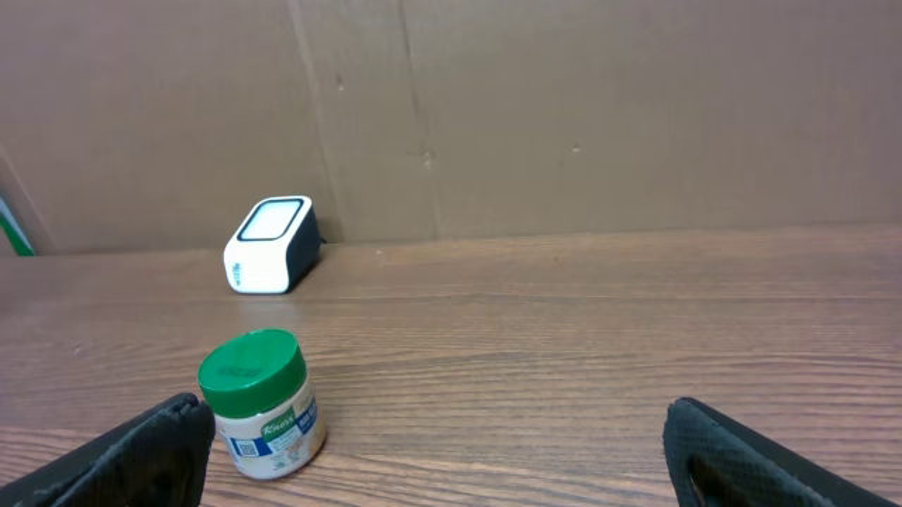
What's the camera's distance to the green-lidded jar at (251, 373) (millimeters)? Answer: 290 millimeters
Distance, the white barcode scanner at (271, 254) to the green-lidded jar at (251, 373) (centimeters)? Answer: 28.9 centimeters
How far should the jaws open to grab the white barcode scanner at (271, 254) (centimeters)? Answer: 11.5 centimeters
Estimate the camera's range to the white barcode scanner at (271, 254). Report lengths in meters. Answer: 0.555 meters
